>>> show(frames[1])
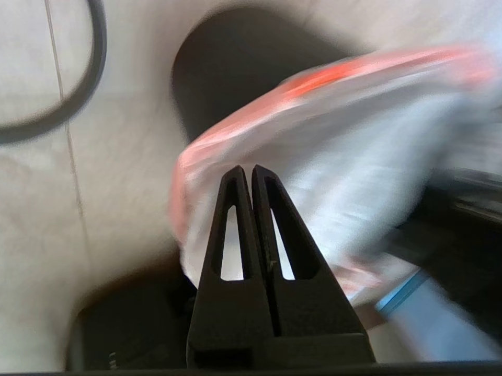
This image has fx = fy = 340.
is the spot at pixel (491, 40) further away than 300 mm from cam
Yes.
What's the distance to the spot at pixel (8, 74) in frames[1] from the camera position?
The camera is 341 mm from the spot at pixel (8, 74) in frames[1].
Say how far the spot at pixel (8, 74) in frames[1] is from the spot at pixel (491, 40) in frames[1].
Close to 741 mm.
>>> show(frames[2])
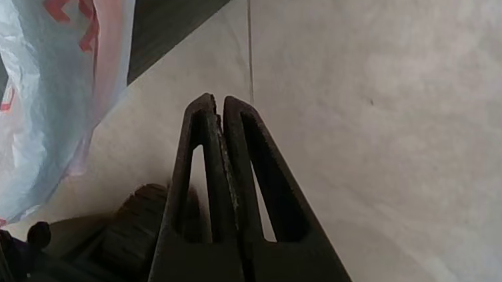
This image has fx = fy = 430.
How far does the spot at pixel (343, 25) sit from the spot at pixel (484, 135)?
Close to 138 mm.
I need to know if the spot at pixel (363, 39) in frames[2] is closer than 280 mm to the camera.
No.
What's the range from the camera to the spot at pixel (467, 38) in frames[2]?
Approximately 328 mm.
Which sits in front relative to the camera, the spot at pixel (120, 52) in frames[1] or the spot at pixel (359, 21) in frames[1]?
the spot at pixel (120, 52) in frames[1]
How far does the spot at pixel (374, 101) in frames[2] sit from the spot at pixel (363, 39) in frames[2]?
Somewhere around 55 mm.
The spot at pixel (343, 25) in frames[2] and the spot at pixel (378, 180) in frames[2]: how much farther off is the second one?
66 mm behind.
